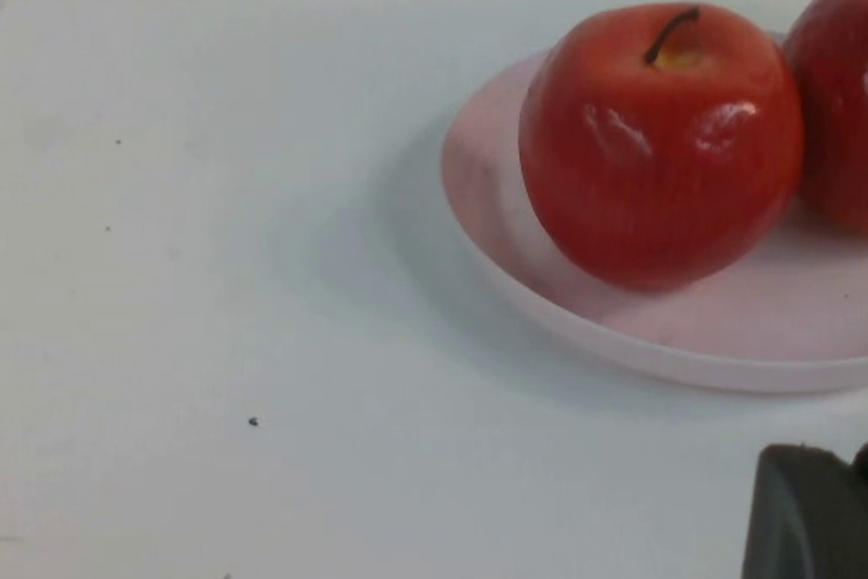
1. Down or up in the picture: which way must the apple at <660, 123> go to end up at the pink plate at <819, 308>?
down
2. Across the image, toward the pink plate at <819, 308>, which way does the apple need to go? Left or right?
right
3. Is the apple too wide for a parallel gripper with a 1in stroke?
yes
